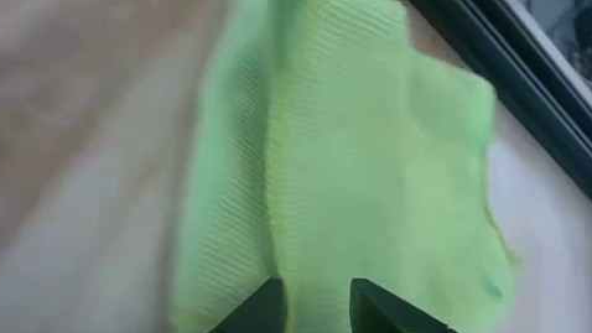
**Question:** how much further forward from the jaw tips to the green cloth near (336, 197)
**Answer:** Approximately 41mm.

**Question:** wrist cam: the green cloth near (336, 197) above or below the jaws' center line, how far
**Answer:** 14mm up.

